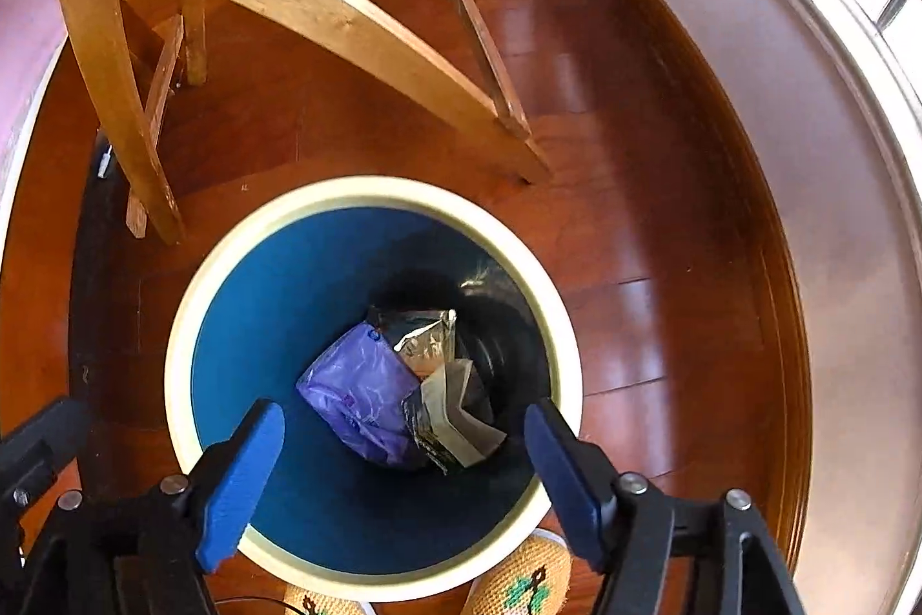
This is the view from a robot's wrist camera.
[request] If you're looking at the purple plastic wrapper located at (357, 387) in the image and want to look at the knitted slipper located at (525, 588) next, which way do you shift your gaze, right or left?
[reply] right
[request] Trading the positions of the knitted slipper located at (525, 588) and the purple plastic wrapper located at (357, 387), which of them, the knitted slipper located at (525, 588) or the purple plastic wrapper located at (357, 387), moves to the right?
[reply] the purple plastic wrapper
